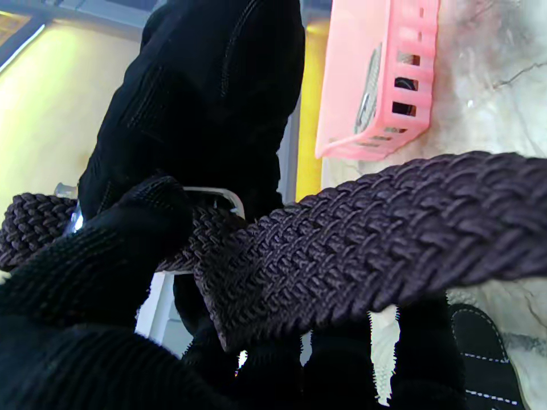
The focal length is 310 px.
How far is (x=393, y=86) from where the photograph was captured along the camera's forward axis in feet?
0.935

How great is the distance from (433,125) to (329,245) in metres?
0.264

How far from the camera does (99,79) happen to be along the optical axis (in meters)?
0.608

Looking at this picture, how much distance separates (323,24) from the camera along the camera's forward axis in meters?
0.875

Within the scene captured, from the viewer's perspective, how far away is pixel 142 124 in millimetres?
121

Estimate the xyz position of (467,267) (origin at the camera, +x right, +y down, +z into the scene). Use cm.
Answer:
(3.2, 1.0, 5.2)

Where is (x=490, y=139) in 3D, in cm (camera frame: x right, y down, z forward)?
(14.6, -4.4, 21.3)

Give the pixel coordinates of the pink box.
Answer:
(366, 86)

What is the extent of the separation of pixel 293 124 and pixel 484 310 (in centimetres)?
54.7

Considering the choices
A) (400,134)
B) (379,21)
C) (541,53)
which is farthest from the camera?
(379,21)

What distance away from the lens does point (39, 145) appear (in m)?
0.497

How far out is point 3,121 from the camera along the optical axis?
50.2 centimetres

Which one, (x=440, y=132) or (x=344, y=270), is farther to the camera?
(x=440, y=132)

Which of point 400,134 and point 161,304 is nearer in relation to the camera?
point 400,134

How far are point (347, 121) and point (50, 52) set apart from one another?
0.612 m

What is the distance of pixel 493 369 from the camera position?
0.163 metres

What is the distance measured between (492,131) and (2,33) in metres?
0.841

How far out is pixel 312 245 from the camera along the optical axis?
0.236 ft

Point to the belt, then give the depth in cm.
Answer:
[423,228], 5.7 cm
